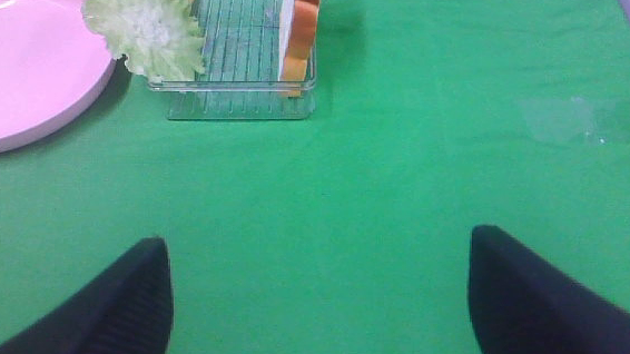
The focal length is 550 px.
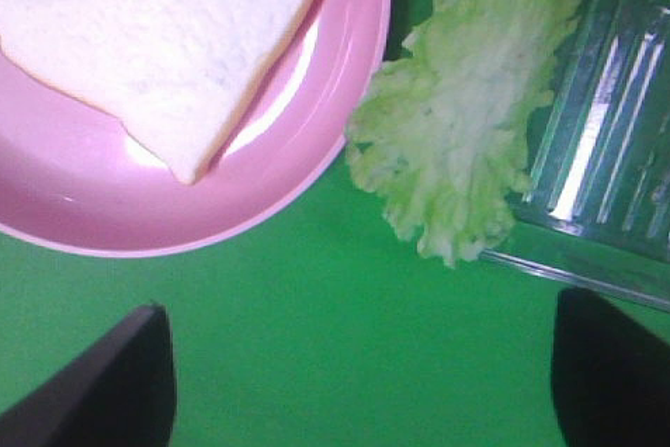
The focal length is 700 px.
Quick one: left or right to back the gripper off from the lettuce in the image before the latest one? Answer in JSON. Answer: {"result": "right"}
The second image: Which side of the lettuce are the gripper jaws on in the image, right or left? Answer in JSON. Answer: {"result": "left"}
